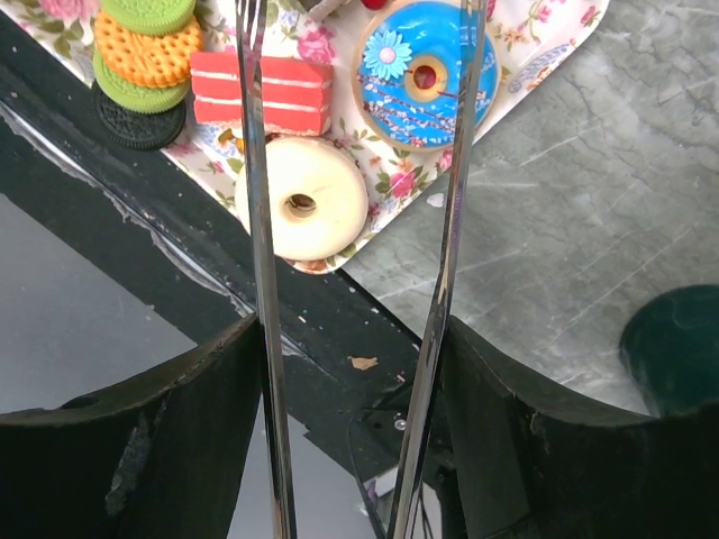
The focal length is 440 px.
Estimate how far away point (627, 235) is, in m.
0.250
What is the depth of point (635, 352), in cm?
25.7
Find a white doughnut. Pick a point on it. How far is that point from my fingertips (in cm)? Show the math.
Where the fingertips would meet: at (352, 322), depth ≈ 14.9 cm
White doughnut: at (316, 224), depth ≈ 23.3 cm
Ahead = object depth - fingertip depth = 23.3 - 14.9 = 8.4 cm
Right of the fingertips ≈ -2.2 cm
Down from the fingertips ≈ -4.1 cm
Total distance = √(ahead² + right² + down²) = √(8.4² + (-2.2)² + (-4.1)²) = 9.6 cm
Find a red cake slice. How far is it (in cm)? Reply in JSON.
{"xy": [296, 84], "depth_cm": 20.9}
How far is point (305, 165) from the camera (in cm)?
21.6
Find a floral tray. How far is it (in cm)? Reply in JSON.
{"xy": [535, 34], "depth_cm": 21.1}
